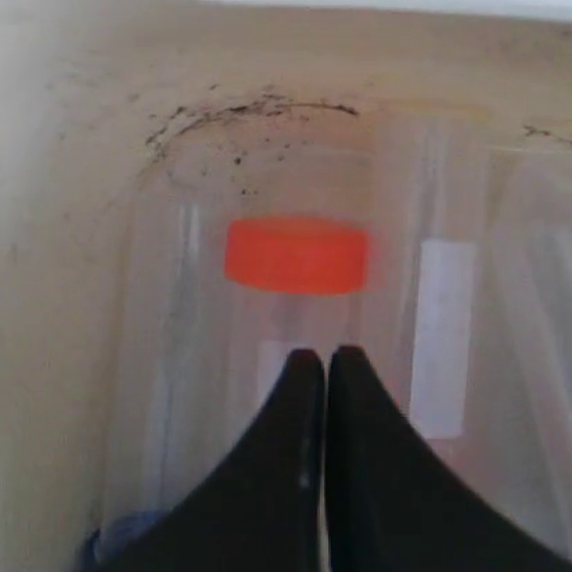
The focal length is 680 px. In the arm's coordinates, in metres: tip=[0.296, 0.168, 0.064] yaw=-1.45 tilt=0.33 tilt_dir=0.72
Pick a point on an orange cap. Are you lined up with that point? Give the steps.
Orange cap: at (299, 255)
Spot straight below the gripper: (367, 321)
Gap right in the picture ≈ -0.013 m
Gap up in the picture ≈ 0.021 m
Picture right, in the arm's axes = (cos(yaw), sin(yaw)) = (cos(-1.45), sin(-1.45)) = (0.121, -0.993)
Picture up, in the arm's axes = (-sin(yaw), cos(yaw)) = (0.993, 0.121)
Move = gap right * picture right + gap up * picture up = -0.013 * (0.121, -0.993) + 0.021 * (0.993, 0.121) = (0.019, 0.015) m
New position = tip + move = (0.296, 0.168) + (0.019, 0.015) = (0.315, 0.183) m
Length of the move = sqrt(0.019^2 + 0.015^2) = 0.024 m
Lined up (within 0.02 m)? 0.024 >= 0.02, so no
